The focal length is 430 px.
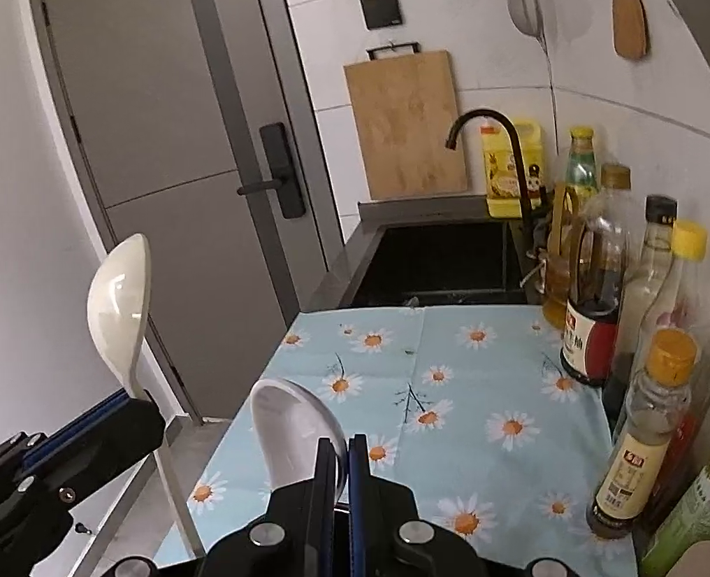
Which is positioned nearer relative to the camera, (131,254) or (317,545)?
(317,545)

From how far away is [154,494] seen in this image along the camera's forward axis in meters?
1.50

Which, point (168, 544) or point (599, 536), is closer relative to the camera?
point (599, 536)

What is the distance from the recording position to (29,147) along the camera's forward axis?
1.13m

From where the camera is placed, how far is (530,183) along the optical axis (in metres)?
0.93

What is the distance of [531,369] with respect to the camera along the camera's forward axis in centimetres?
51.4

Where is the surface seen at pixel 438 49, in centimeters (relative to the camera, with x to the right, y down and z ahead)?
(20.2, -58.0, 90.5)

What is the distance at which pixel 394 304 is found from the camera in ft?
2.56

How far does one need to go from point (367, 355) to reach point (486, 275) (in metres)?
0.56

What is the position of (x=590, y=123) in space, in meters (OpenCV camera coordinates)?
(0.405, -0.297, 0.623)

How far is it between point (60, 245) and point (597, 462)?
1640 mm

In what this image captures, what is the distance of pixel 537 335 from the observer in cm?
57.5

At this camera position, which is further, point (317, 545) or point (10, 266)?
point (10, 266)

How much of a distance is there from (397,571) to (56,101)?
170.4cm

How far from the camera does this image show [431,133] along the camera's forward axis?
1.00 metres

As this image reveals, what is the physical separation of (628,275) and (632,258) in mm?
20

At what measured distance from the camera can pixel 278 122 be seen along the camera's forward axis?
1105 millimetres

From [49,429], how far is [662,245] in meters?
1.67

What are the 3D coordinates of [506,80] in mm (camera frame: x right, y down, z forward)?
(363, -509, 905)

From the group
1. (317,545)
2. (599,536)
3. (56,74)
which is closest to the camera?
(317,545)

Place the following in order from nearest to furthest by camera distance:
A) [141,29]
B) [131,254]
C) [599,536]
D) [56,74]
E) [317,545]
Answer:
[317,545] → [131,254] → [599,536] → [141,29] → [56,74]

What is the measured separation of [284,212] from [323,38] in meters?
0.52

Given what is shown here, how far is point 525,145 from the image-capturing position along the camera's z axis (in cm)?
91.2
